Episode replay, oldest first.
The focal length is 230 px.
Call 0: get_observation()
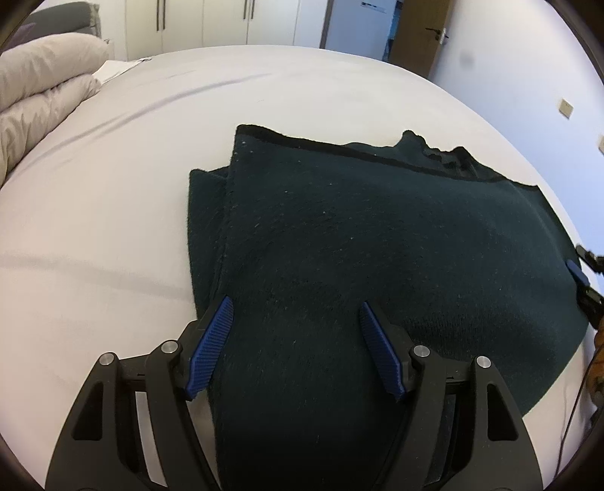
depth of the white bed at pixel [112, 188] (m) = 0.158
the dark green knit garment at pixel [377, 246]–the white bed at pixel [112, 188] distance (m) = 0.221
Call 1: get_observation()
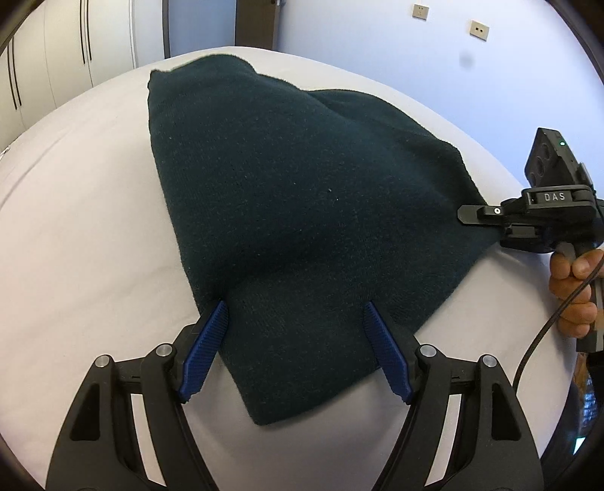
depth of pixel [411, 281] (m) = 0.134
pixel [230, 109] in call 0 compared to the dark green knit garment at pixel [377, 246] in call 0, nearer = dark green knit garment at pixel [377, 246] in call 0
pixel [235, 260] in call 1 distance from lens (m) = 0.119
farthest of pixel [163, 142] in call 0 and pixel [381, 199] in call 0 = pixel [163, 142] in call 0
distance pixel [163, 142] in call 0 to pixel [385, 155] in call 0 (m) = 0.234
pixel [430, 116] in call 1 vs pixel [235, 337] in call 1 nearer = pixel [235, 337] in call 1
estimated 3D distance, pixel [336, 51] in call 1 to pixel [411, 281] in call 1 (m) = 2.215
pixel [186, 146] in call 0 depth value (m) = 0.201
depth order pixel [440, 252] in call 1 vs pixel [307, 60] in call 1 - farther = pixel [307, 60] in call 1
